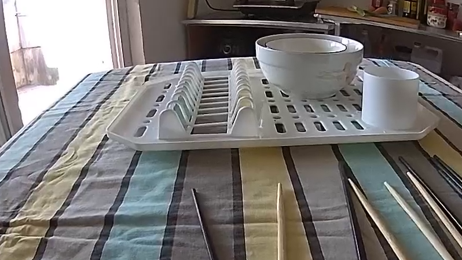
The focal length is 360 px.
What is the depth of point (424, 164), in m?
0.341
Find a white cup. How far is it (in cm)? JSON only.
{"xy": [389, 88], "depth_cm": 36.3}
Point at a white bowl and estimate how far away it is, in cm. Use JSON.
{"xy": [309, 67], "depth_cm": 43.3}
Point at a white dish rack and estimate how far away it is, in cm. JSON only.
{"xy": [202, 95], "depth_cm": 50.7}
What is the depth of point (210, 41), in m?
1.765
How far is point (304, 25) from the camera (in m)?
1.361
